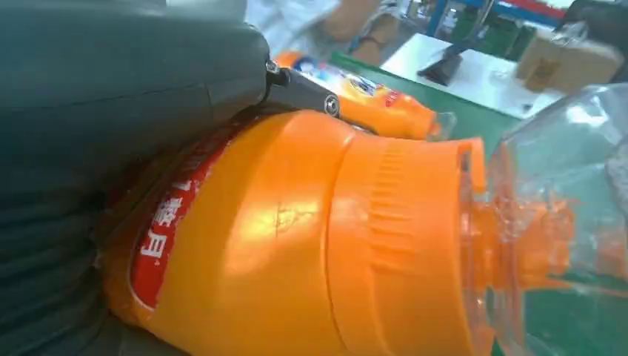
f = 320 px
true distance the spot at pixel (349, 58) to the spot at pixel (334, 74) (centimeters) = 35.1
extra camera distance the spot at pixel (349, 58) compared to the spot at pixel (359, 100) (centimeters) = 34.8
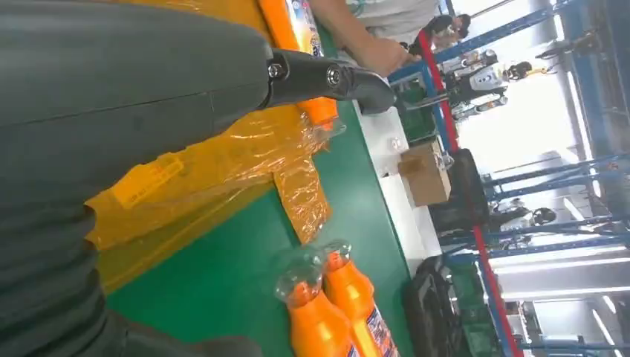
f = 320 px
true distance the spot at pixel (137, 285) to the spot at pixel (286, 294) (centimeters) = 17.8
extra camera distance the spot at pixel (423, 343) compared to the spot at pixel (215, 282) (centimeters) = 42.3
